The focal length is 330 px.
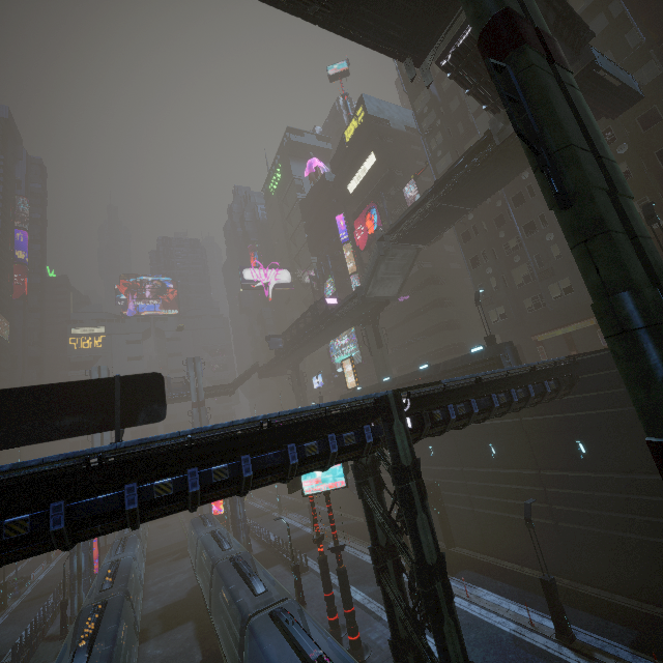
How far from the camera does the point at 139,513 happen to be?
7.88m

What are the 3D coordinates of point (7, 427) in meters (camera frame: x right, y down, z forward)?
(-10.97, 3.25, 11.23)

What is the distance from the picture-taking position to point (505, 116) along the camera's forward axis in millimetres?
20000

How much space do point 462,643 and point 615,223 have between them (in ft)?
40.5

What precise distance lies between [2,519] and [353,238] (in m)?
54.0

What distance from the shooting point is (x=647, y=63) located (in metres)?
23.1

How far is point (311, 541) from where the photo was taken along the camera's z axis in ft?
112

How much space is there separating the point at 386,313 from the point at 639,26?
3416 cm

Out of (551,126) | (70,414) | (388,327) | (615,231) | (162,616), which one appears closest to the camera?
(615,231)

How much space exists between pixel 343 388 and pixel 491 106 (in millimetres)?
51234

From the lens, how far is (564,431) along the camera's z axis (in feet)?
61.8

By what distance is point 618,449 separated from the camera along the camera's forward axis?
54.7ft

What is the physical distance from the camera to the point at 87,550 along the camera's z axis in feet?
94.8

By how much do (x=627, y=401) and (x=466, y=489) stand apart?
12.9 metres

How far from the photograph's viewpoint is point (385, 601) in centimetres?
1213

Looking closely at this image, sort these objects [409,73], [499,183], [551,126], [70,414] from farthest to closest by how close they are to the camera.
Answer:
[499,183] > [409,73] > [70,414] > [551,126]

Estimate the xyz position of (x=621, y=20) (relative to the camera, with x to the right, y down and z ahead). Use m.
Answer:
(21.02, -22.60, 24.06)

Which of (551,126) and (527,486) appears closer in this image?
(551,126)

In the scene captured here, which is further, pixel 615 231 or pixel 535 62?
pixel 535 62

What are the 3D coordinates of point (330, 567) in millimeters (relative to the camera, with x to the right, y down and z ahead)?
(-43, 19406, 27297)

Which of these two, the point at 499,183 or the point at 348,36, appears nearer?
the point at 348,36

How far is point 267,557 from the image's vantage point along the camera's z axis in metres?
32.3

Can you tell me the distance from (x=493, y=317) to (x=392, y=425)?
85.0 feet
